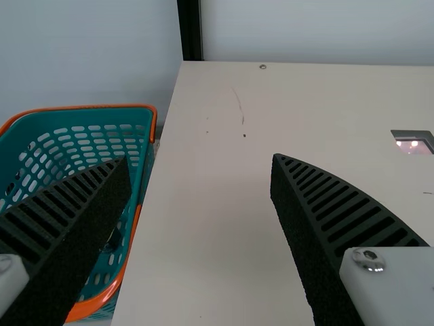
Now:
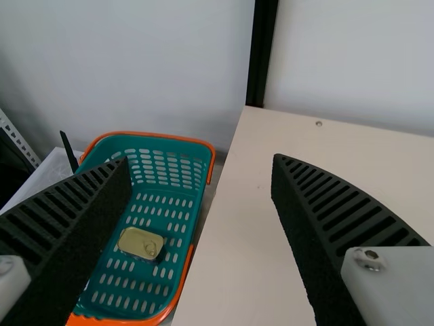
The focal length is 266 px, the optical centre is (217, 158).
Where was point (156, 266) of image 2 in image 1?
[112, 254]
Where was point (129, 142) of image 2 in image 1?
[58, 120]
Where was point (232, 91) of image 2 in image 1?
[168, 50]
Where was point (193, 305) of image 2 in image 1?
[146, 265]
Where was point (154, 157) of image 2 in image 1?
[92, 134]
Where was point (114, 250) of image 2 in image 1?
hidden
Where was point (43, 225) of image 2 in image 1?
on the gripper
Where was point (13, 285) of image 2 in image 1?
on the gripper
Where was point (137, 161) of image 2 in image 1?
[72, 144]
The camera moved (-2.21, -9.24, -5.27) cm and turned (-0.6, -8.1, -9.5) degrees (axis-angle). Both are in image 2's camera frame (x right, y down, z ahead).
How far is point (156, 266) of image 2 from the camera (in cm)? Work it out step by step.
Same point in image 1: (112, 254)
Lens distortion: small
Without the rotation = (112, 254) rotated by (0.6, 8.1, 9.5) degrees = (140, 232)
Shift in y = 232 - 266 = -34 px
Pixels from centre = 232 - 158 = 74 px
Depth = (focal length * move down - pixels from centre * move ahead) / shift = (266 * (-9.24) - 74 * (-5.27)) / (-34) = (-2457.84 - (-389.98)) / (-34) = -2067.86 / (-34) = 60.8 cm
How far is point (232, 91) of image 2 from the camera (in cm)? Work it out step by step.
Same point in image 1: (168, 50)
Lens distortion: small
Without the rotation = (168, 50) rotated by (0.6, 8.1, 9.5) degrees = (224, 44)
Shift in y = 44 - 91 = -47 px
Pixels from centre = 44 - 158 = -114 px
Depth = (focal length * move down - pixels from centre * move ahead) / shift = (266 * (-9.24) - (-114) * (-5.27)) / (-47) = (-2457.84 - 600.78) / (-47) = -3058.62 / (-47) = 65.1 cm
